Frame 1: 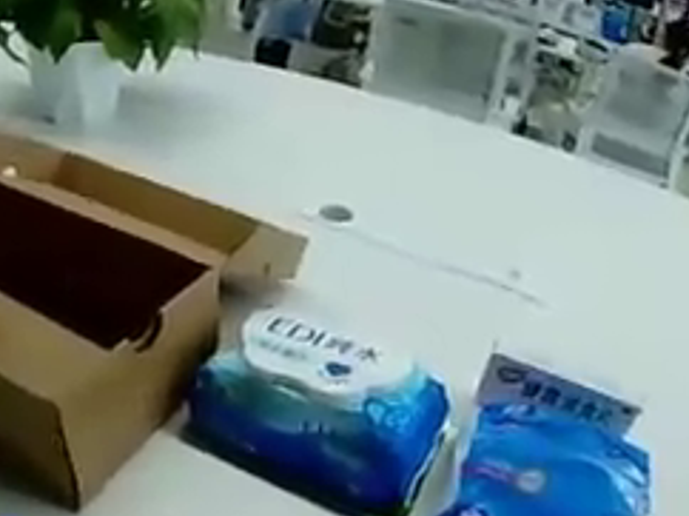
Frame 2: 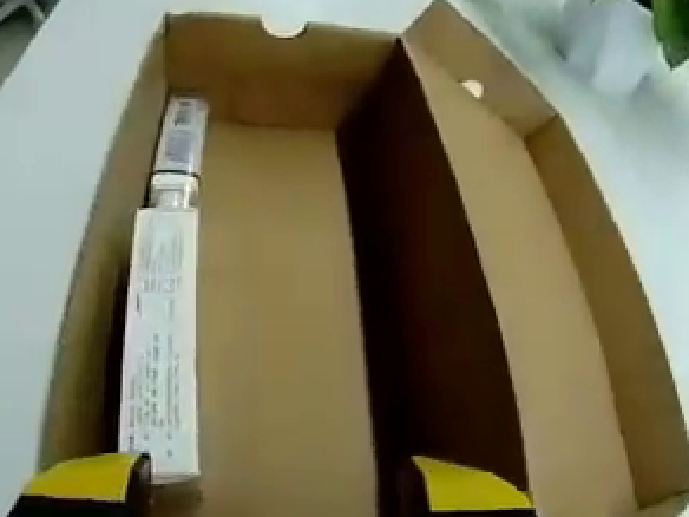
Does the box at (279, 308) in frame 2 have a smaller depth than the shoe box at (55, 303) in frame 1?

yes

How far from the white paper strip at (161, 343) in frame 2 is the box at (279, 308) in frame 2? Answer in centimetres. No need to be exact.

10cm

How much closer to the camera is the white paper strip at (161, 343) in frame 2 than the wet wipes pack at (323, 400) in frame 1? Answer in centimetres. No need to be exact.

15cm

